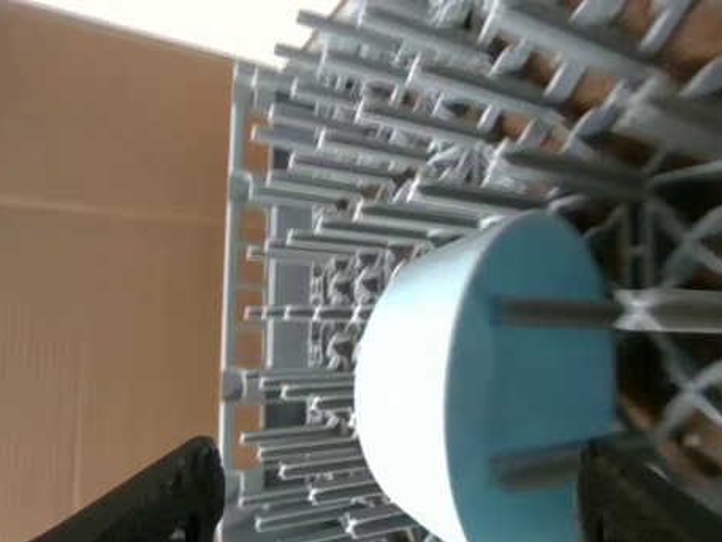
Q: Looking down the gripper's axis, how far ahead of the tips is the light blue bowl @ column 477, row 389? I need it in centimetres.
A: 4.7 centimetres.
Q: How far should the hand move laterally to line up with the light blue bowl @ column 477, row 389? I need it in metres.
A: 0.025 metres right.
